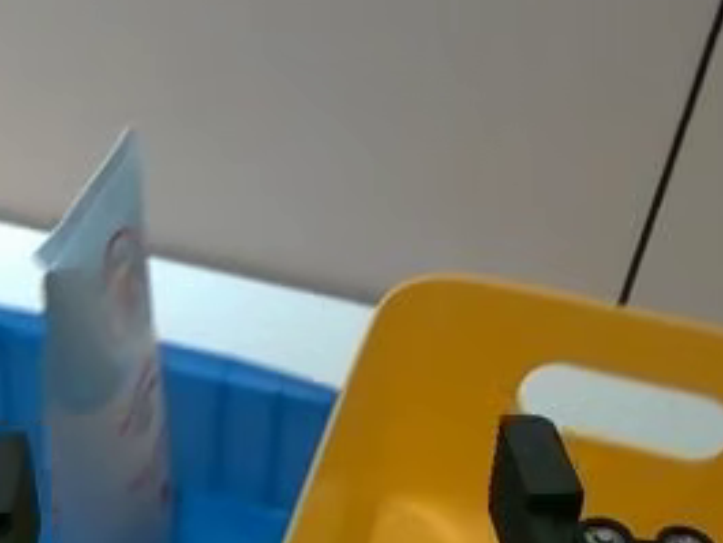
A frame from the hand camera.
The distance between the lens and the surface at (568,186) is 53.7 centimeters.
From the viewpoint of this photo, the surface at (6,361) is 41.5 centimeters away.
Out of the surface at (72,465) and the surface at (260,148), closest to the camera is the surface at (72,465).
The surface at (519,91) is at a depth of 51.6 centimeters.
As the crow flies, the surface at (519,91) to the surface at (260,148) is 13.2 centimeters.
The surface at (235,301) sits 57.1 centimeters from the camera.
